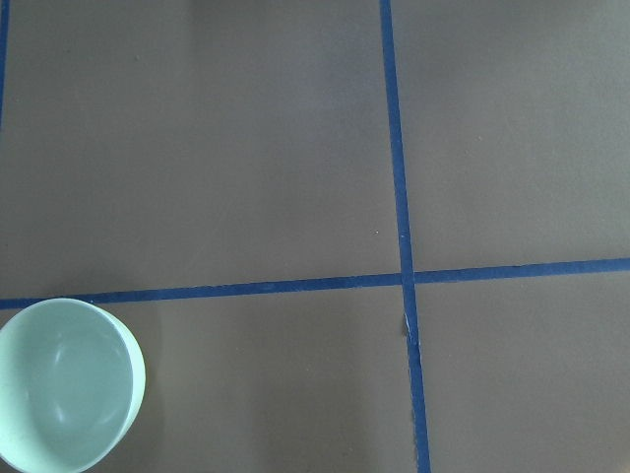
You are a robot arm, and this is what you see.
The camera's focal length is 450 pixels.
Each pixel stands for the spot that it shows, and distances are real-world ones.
Distance (point (297,239), point (549,239)) - 211 mm
point (23,187) or point (551,254) in front - Point (551,254)
distance from camera to point (486,232) - 383 mm
